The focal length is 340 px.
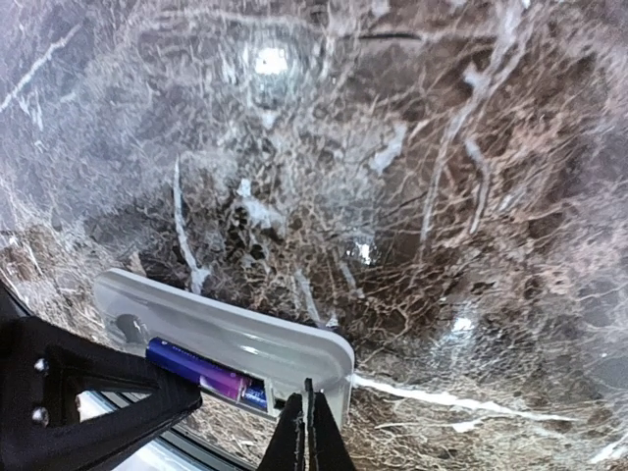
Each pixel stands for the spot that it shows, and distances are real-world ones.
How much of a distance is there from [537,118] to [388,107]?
0.041 m

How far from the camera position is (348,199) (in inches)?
3.84

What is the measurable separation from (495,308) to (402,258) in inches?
1.33

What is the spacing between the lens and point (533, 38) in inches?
2.43

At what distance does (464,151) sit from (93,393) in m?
0.348

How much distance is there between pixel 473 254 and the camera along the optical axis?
88 millimetres

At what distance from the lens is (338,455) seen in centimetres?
6.1

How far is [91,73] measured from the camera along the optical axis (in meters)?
0.122

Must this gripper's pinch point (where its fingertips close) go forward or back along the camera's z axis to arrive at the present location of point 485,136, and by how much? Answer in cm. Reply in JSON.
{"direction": "back", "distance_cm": 1.7}

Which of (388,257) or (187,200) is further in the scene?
(187,200)

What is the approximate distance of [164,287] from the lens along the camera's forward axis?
12.9 centimetres

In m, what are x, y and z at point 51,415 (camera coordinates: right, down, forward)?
(-0.090, 0.064, 0.084)

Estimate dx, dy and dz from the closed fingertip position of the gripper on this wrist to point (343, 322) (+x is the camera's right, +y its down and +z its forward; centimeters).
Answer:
(1.3, -2.2, 2.0)

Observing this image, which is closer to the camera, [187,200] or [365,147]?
[365,147]

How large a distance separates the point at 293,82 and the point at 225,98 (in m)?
0.025

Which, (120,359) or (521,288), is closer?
(521,288)

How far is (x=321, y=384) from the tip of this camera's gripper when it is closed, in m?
0.009

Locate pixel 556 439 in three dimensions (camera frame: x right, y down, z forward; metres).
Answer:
(0.104, 0.084, 0.094)

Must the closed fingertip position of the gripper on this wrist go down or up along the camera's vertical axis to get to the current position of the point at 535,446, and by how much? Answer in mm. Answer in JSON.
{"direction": "down", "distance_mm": 37}

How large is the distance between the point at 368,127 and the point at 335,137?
0.010 m

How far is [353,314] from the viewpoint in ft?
0.362

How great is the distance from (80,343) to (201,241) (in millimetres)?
66

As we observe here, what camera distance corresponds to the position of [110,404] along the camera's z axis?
245 millimetres

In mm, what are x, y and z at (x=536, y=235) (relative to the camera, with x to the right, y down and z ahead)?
(65, 0, 79)

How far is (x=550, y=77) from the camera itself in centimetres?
6.3
